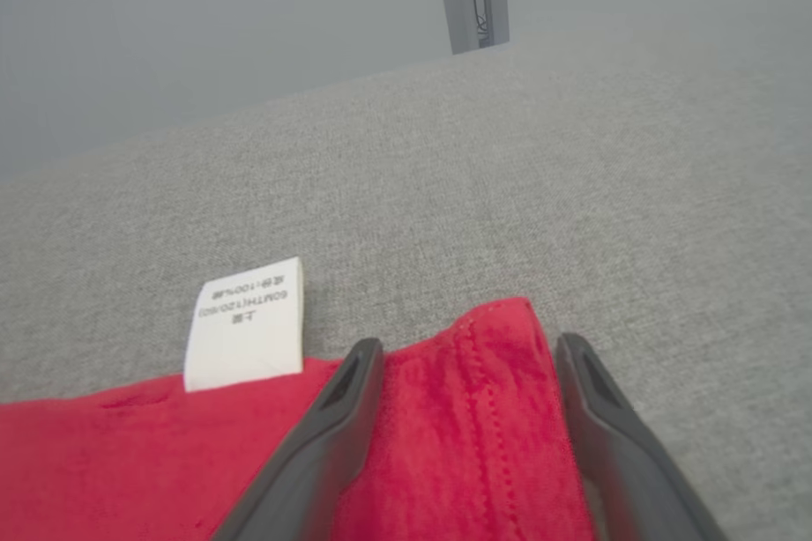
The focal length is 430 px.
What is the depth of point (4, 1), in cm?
35.5
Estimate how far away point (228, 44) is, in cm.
43.0
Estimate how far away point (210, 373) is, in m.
0.098
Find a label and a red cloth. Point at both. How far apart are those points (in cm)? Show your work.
Label: at (246, 329), depth ≈ 10.1 cm
Red cloth: at (70, 493), depth ≈ 8.7 cm
Gap across the image ≈ 4.6 cm
Depth gap = 10.1 - 8.7 = 1.4 cm
Distance = √(gap across the image² + depth gap²) = √(4.6² + 1.4²) = 4.8 cm
